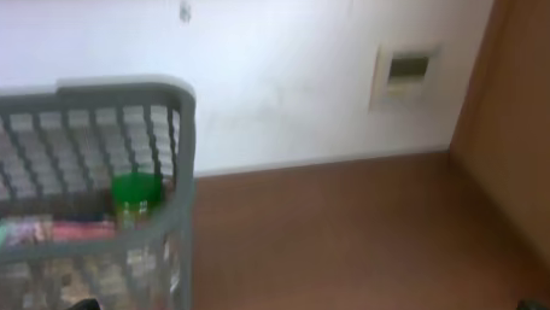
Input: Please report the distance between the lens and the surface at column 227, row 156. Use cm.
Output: 82.7 centimetres
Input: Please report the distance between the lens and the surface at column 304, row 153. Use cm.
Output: 85.9 centimetres
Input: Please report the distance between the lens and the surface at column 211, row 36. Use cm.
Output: 67.5 centimetres
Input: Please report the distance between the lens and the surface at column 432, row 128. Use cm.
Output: 87.6 centimetres
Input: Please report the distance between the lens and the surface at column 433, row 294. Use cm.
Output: 59.8 centimetres
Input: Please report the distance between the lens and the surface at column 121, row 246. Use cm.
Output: 35.2 centimetres
